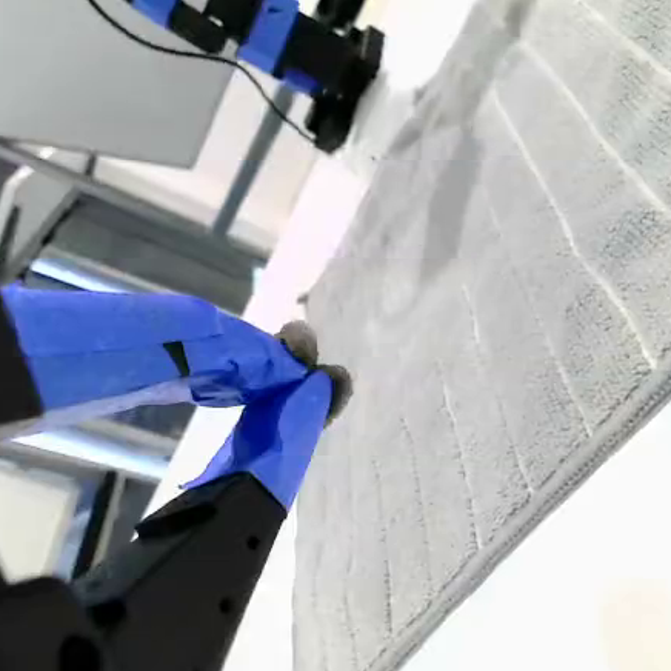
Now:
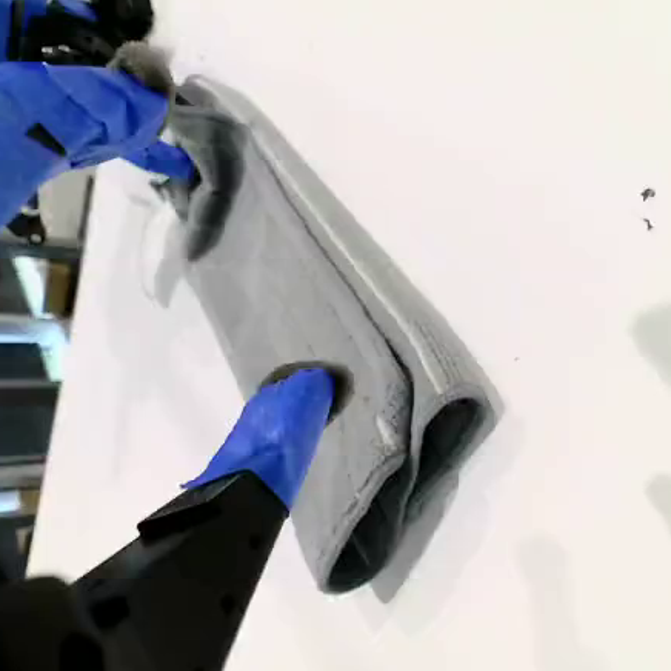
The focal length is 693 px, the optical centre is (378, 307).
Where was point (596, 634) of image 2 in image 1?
out of view
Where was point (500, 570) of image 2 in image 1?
out of view
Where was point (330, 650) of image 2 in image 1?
out of view
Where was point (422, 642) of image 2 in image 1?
out of view
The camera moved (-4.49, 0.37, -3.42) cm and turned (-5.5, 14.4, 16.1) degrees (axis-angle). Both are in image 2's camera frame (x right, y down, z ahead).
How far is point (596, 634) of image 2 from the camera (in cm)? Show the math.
In image 1: out of view, so can't triangulate
Depth by eye ≈ 21.2 cm
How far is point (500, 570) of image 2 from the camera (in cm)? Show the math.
In image 1: out of view, so can't triangulate
Depth by eye ≈ 24.4 cm
